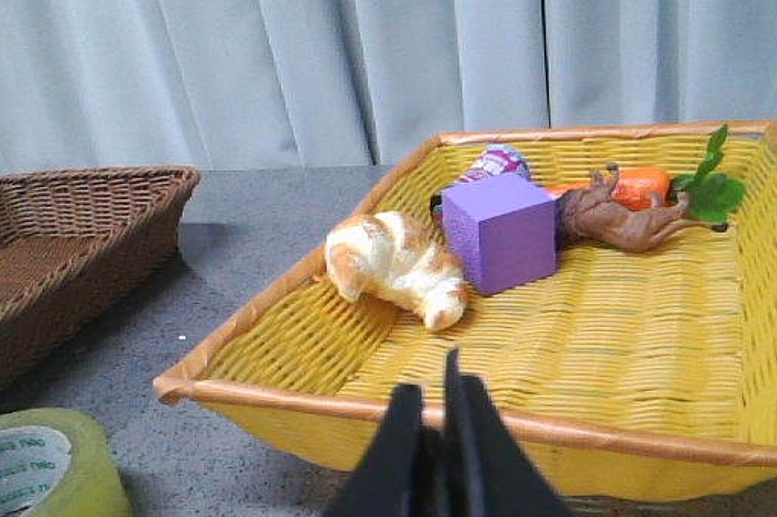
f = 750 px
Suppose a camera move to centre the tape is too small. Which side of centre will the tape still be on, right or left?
left
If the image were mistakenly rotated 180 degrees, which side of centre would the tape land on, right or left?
right
